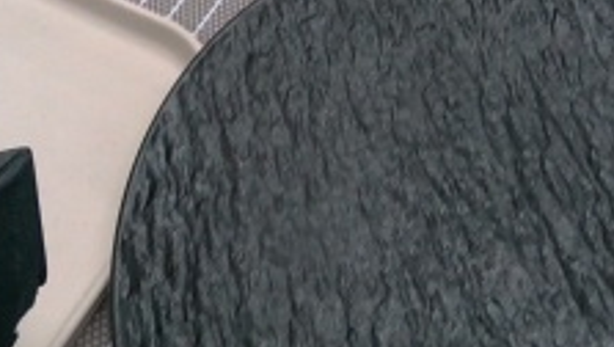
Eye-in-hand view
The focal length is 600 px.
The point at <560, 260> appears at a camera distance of 16.3 cm.
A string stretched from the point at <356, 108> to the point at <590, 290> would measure 7.8 cm.
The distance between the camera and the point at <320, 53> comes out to 18.1 cm.
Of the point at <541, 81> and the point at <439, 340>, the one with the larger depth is the point at <541, 81>.
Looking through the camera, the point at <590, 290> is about 16.0 cm away.
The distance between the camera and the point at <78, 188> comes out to 18.5 cm.
